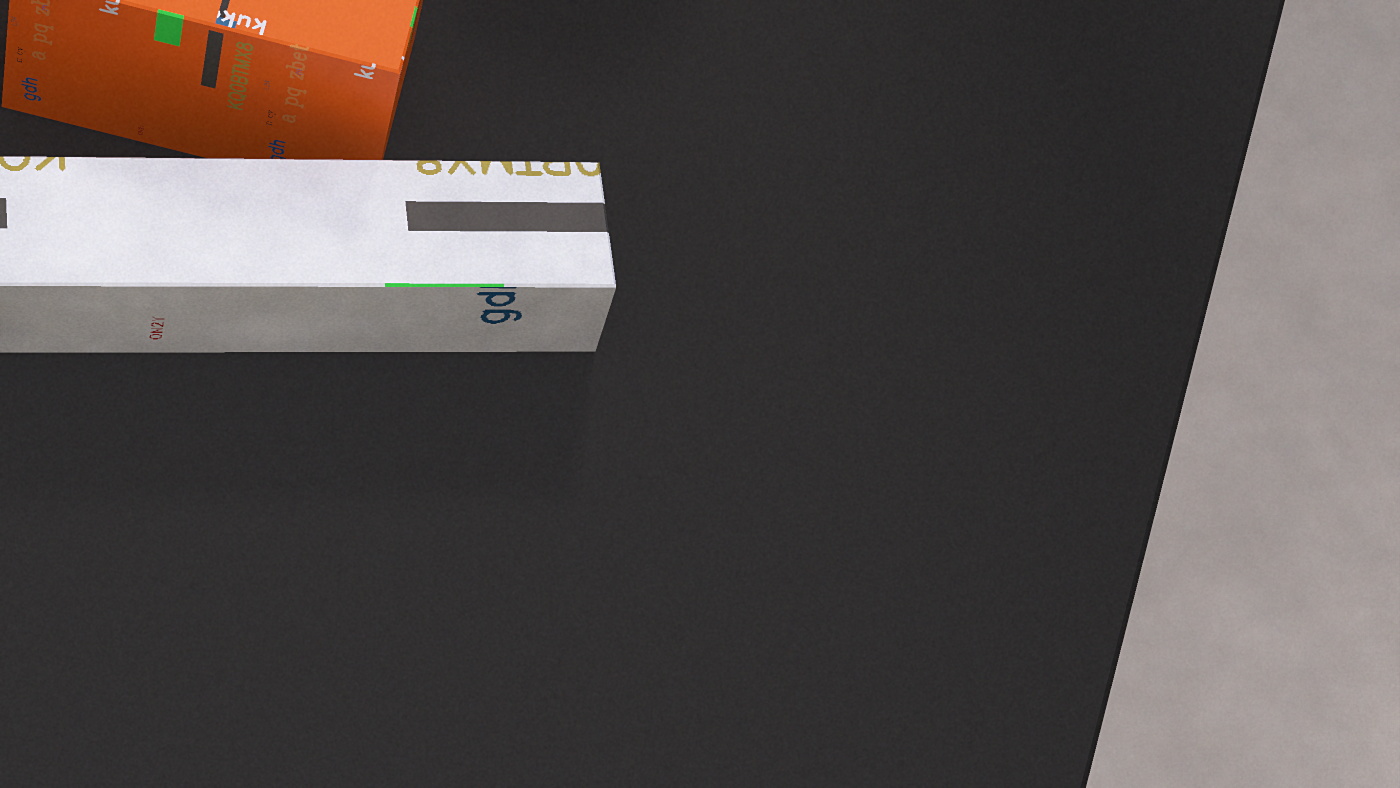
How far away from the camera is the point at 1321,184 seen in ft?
6.855

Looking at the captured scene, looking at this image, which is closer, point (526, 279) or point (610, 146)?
point (526, 279)

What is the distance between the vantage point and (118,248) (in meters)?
1.134

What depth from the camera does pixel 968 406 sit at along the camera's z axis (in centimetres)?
121.1

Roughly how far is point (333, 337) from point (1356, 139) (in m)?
1.066

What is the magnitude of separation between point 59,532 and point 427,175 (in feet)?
0.519

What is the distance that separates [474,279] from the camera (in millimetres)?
1153

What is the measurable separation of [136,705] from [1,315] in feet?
0.417

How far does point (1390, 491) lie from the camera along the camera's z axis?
198.9 cm

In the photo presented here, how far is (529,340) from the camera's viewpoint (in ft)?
3.880

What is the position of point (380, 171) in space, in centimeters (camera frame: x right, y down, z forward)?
(-9.8, -6.8, 116.7)

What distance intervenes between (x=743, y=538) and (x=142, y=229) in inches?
8.09

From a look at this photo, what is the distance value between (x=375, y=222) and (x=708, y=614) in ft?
0.513

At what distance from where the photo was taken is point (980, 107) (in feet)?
4.188

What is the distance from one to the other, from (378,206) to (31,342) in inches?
4.43

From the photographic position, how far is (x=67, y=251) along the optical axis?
112.9 centimetres

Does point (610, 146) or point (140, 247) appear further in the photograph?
point (610, 146)

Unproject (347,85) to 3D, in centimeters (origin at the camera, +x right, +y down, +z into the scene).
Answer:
(-10.8, -9.4, 116.0)

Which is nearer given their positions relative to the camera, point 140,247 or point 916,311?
point 140,247

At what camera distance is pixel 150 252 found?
113.5 centimetres

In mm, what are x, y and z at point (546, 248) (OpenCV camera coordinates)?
(-47, -45, 1164)
